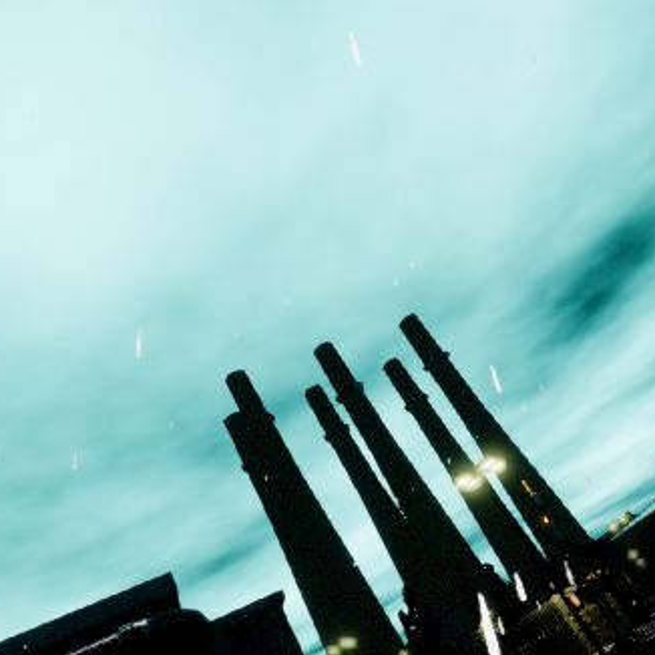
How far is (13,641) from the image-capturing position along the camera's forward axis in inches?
768

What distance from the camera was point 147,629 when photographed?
65.2 feet

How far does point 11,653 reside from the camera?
19268mm

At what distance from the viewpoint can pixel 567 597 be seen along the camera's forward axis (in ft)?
69.2
